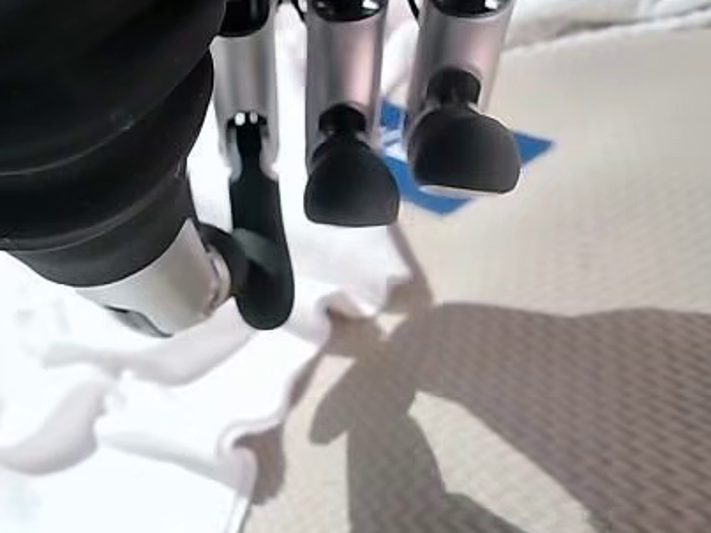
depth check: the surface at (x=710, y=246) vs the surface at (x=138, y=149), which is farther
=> the surface at (x=710, y=246)
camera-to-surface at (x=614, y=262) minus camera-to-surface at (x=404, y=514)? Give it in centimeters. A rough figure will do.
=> around 5 cm
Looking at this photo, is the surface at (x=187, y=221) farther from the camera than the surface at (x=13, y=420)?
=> no
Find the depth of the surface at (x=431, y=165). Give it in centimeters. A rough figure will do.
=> around 12 cm
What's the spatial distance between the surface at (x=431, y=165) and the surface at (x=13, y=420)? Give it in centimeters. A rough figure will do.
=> around 13 cm
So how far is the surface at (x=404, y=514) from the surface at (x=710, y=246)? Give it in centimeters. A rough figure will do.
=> around 10 cm
